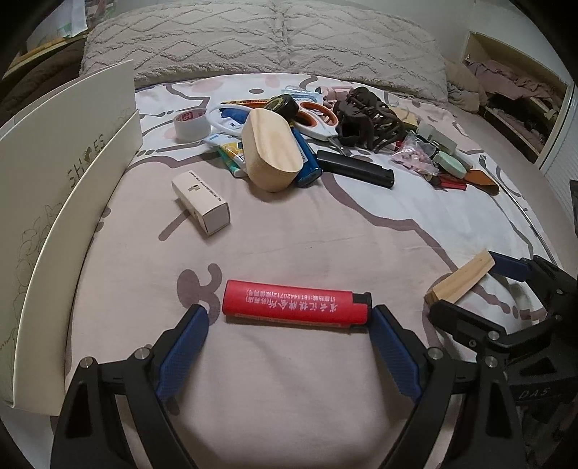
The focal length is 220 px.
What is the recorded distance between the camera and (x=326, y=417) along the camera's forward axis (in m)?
0.078

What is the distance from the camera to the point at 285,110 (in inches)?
7.41

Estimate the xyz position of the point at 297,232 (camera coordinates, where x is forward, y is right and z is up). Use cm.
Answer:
(14.4, 0.7, 1.0)

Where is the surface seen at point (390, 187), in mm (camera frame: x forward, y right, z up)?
(187, 97, 57)

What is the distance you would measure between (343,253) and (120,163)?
22.6 cm

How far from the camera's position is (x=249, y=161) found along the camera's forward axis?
0.157 m

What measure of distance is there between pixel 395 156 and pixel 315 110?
0.110m

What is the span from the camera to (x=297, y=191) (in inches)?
6.64

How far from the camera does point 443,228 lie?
6.36 inches

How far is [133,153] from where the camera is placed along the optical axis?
0.197m

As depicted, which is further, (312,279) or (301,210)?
(301,210)

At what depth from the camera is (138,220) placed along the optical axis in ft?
0.463

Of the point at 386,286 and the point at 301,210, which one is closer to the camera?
the point at 386,286

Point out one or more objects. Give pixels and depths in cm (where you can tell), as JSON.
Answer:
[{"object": "red lighter", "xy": [294, 307], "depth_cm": 10.6}, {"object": "grey pillow", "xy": [260, 39]}, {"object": "small white carton", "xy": [202, 201], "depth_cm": 13.0}, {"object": "white shoe box", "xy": [68, 173]}]

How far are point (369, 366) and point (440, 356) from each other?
4.1 centimetres

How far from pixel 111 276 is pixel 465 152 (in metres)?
0.542

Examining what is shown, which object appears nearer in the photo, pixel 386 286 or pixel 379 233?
pixel 386 286

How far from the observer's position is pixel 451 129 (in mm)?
350
